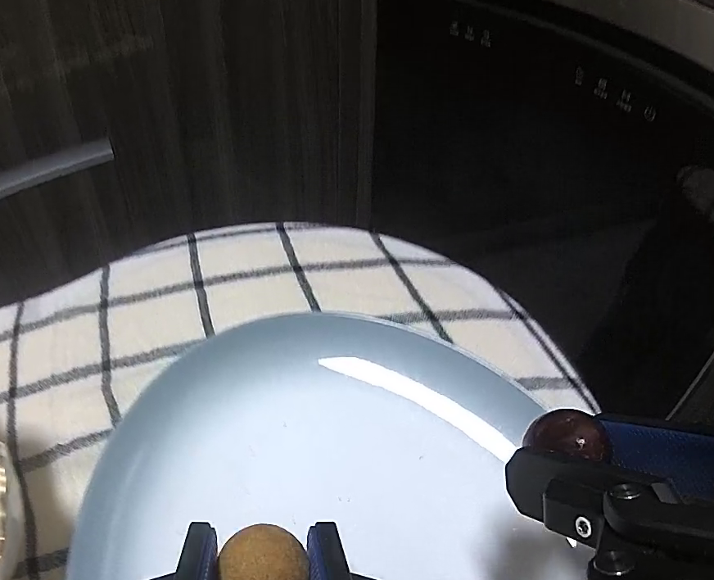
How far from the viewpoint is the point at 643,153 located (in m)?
0.40

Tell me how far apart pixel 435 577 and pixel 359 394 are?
95mm

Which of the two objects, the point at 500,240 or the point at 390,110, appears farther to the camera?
the point at 390,110

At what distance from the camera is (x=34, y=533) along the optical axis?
0.17 meters

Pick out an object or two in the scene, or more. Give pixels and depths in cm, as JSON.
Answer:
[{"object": "small tan round fruit", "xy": [262, 573], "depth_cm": 9.6}, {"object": "big pale-blue plate", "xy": [349, 427], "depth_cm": 22.7}, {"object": "checked cloth", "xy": [136, 337], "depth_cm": 26.8}]

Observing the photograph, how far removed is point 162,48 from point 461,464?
650mm

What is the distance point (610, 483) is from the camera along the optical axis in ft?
0.31

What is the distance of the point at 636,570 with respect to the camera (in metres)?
0.06

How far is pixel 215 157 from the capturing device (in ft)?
2.46

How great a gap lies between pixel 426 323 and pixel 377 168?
59.9 centimetres

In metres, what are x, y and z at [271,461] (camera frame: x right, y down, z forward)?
(-0.037, 0.075, 0.210)

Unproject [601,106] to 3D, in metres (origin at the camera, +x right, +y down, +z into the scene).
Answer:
(0.237, -0.186, 0.421)

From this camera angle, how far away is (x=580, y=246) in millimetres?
505

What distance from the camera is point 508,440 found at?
0.718ft

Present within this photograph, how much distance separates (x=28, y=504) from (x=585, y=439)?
23.1 cm

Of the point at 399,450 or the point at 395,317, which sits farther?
the point at 395,317

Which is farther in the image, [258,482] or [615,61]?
[615,61]

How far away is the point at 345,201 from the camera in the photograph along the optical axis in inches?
36.33
